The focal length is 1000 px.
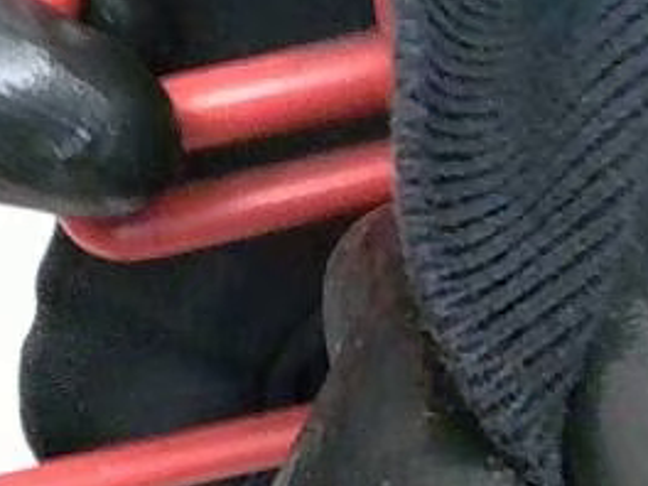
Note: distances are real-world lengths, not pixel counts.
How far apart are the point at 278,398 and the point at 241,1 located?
54 mm

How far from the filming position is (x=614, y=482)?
5.7 centimetres

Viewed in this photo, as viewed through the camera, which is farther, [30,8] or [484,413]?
[30,8]

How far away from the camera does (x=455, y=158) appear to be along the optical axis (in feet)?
0.205

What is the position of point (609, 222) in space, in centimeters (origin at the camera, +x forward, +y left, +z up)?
(6.4, -1.9, 0.1)

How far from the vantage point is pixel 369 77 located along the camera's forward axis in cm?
9.6

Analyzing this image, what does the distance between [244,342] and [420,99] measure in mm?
75

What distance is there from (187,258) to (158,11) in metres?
0.032

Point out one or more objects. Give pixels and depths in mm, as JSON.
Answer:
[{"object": "black garment", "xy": [600, 57], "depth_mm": 67}]

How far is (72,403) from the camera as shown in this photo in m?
0.136

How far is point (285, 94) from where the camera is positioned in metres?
0.096

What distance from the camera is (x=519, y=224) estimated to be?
63 millimetres

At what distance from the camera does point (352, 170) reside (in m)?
0.104

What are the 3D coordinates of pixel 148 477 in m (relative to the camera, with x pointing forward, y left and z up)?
(0.122, 0.022, -0.029)

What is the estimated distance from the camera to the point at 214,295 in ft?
0.419

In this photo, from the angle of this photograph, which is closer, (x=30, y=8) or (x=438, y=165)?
(x=438, y=165)
